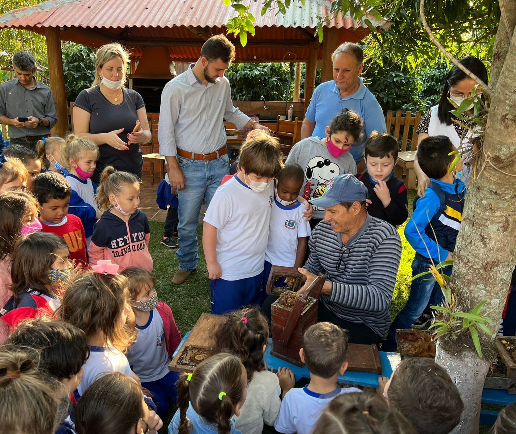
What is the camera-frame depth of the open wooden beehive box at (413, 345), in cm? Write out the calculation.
Opposite edges: (396, 343), (435, 343)
Physical size parallel to the image plane ~ 22.9 cm
Size in pixels = 435 - 396 = 39 px
Focal length ~ 410 px
Distance from the camera = focal length * physical size / size in pixels = 410 * 22.9 / 39 = 240.7 cm
